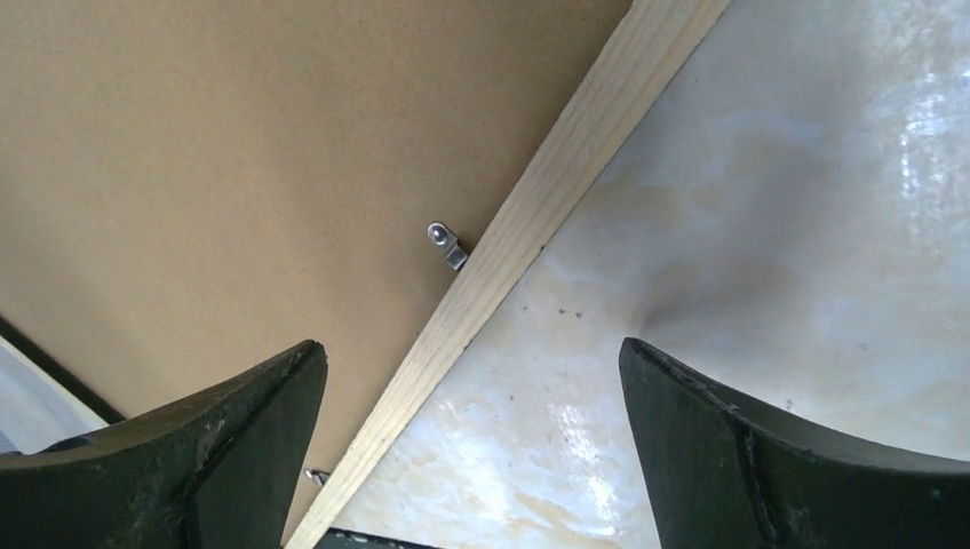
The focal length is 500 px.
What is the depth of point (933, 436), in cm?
13.1
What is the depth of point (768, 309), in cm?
13.3
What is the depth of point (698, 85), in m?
0.115
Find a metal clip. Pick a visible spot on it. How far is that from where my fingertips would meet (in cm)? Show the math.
Where the fingertips would meet: pixel (472, 346), depth ≈ 14.9 cm
Metal clip: pixel (443, 237), depth ≈ 16.5 cm
Forward = object depth − fingertip depth = 16.5 − 14.9 = 1.6 cm
Right of the fingertips ≈ -1.0 cm
Down from the fingertips ≈ -3.4 cm
Total distance = √(forward² + right² + down²) = √(1.6² + (-1.0)² + (-3.4)²) = 3.9 cm
